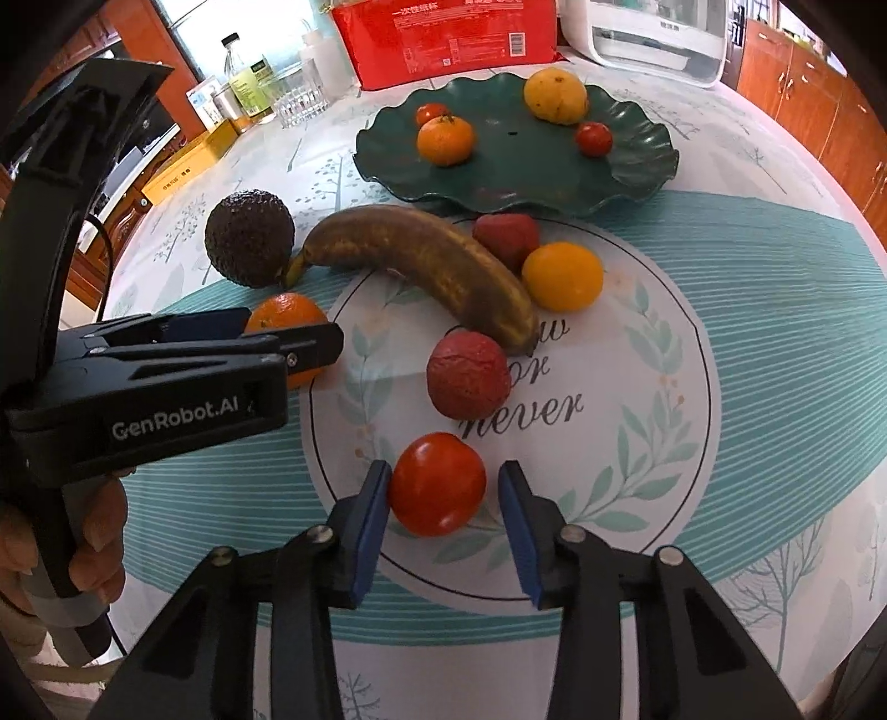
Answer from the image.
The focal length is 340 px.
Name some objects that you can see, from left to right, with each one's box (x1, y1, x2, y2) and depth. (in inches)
- dark avocado: [205, 189, 295, 288]; 6.2 in
- brown banana: [287, 204, 539, 354]; 5.4 in
- green scalloped plate: [354, 73, 679, 217]; 7.7 in
- dark red round fruit: [426, 331, 511, 420]; 4.6 in
- dark red round fruit: [472, 213, 540, 275]; 5.6 in
- yellow round fruit: [522, 241, 604, 312]; 5.2 in

